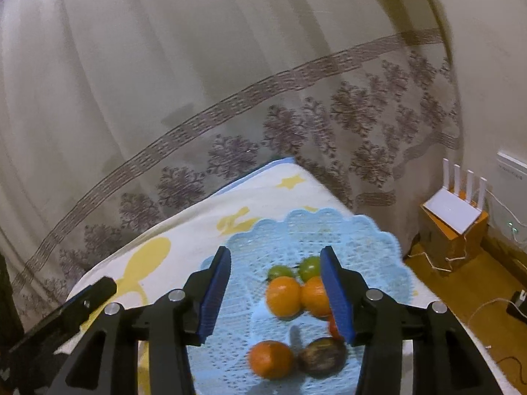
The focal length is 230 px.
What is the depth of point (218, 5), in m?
0.383
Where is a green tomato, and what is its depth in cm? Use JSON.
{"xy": [278, 270], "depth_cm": 23.0}
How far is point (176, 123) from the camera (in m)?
0.489
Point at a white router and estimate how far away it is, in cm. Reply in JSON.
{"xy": [457, 212], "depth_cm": 64.4}
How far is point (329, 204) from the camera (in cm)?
32.8
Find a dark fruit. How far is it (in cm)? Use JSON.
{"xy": [323, 357], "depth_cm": 13.4}
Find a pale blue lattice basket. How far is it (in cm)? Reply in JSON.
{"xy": [225, 380], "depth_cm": 13.9}
